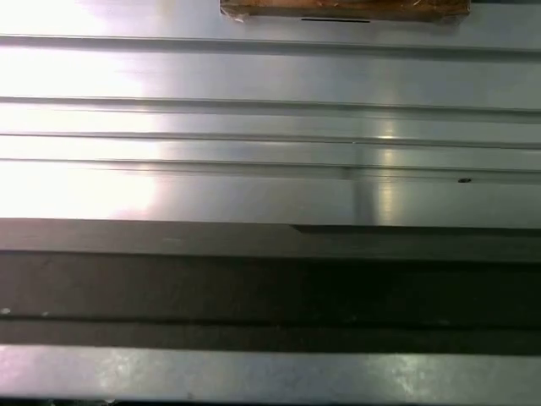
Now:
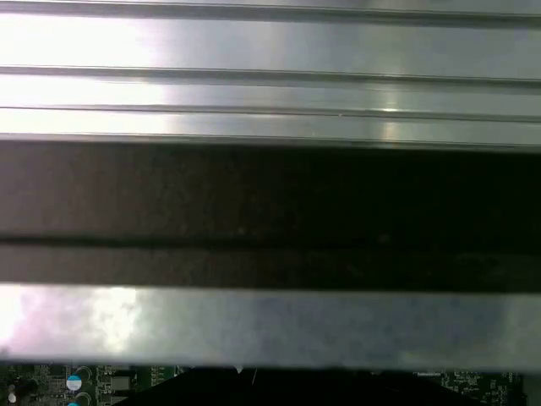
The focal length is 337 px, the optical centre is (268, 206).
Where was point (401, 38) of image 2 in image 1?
[401, 68]
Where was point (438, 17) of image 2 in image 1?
[438, 48]
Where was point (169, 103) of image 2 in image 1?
[170, 132]
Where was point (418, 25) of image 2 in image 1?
[418, 56]
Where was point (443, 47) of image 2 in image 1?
[443, 78]
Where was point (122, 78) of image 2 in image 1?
[123, 107]
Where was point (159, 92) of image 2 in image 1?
[160, 121]
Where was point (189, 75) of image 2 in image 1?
[191, 105]
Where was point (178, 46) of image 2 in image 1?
[180, 76]
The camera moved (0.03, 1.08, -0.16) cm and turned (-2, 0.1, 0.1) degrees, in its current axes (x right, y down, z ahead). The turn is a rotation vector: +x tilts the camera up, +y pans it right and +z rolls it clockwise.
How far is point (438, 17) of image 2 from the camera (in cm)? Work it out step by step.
Same point in image 1: (438, 48)
Lens distortion: small
With the camera's turn undone = (438, 48) rotated by (2, -0.1, -0.1) degrees = (440, 33)
Disparity in y = 33 - 17 = 16 px
Pixels from centre = 33 - 206 = -173 px
Depth = (focal length * move down - pixels from centre * move ahead) / disparity = (337 * 1.08 - (-173) * (-0.16)) / 16 = (363.96 - 27.68) / 16 = 336.28 / 16 = 21.0 cm
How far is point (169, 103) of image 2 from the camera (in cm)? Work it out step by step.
Same point in image 1: (170, 132)
Lens distortion: small
With the camera's turn undone = (170, 132) rotated by (2, -0.1, -0.1) degrees = (168, 120)
Disparity in y = 120 - 103 = 17 px
Pixels from centre = 120 - 206 = -86 px
Depth = (focal length * move down - pixels from centre * move ahead) / disparity = (337 * 1.08 - (-86) * (-0.16)) / 17 = (363.96 - 13.76) / 17 = 350.2 / 17 = 20.6 cm
